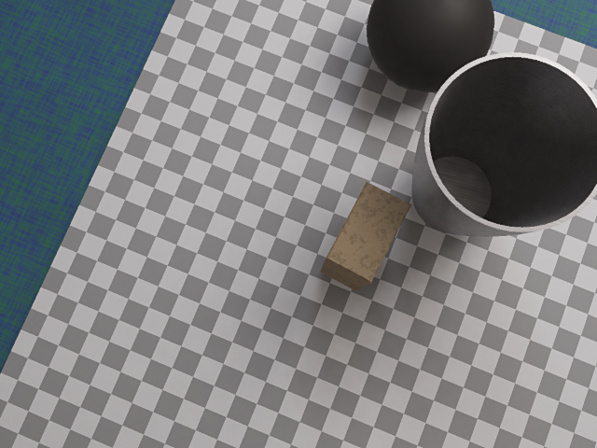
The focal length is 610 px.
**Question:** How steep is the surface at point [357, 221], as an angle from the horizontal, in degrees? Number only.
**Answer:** 0

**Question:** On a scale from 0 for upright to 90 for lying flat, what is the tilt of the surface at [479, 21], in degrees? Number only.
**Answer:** 50

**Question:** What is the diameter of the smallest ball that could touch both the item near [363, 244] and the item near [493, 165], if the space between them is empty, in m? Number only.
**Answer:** 0.008

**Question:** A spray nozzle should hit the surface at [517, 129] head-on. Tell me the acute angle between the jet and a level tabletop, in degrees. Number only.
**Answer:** 8

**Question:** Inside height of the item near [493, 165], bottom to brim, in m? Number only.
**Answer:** 0.110

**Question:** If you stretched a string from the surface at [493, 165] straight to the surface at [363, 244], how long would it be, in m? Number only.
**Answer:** 0.118

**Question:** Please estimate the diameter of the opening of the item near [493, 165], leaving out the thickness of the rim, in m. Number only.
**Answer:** 0.074

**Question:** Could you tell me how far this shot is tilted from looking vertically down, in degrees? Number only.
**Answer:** 9

